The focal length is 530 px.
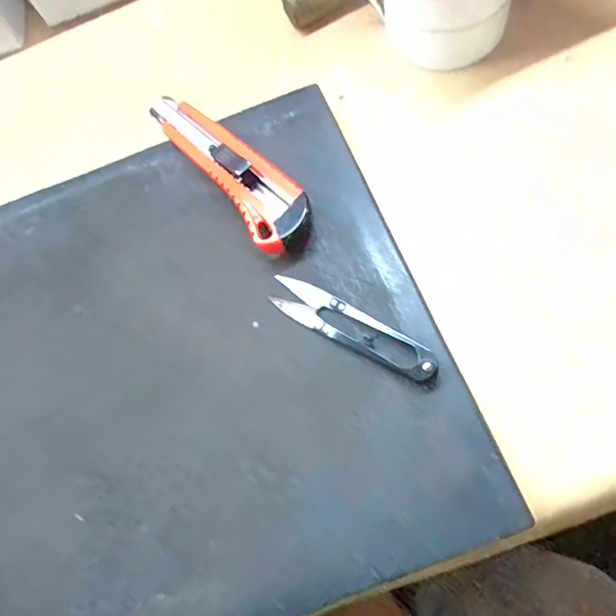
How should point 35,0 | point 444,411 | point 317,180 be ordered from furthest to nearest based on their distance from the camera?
point 35,0 → point 317,180 → point 444,411

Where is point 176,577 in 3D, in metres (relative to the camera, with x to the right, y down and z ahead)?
(-0.063, 0.129, 0.255)

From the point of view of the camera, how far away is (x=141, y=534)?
10.41 inches

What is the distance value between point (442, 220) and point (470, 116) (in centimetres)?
7.2

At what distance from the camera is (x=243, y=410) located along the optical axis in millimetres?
279

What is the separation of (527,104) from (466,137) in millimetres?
45

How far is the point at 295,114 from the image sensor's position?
346mm

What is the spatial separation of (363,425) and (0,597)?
200 millimetres

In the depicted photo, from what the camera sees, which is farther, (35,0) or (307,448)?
(35,0)

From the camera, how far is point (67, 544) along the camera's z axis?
0.269 m

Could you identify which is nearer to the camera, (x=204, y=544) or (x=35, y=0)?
(x=204, y=544)

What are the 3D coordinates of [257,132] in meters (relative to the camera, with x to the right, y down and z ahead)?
(-0.033, -0.114, 0.346)

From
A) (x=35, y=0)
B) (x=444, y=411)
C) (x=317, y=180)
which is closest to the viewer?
(x=444, y=411)

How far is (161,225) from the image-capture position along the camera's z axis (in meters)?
0.363

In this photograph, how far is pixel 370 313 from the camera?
284mm

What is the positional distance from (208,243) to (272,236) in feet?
0.327

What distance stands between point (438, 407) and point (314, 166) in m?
0.166

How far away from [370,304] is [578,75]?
217mm

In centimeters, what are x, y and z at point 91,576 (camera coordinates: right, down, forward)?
(-10.6, 13.2, 26.1)

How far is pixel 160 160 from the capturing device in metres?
0.349

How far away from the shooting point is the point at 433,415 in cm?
25.9

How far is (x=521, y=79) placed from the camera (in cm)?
36.1

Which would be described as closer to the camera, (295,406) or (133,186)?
(295,406)
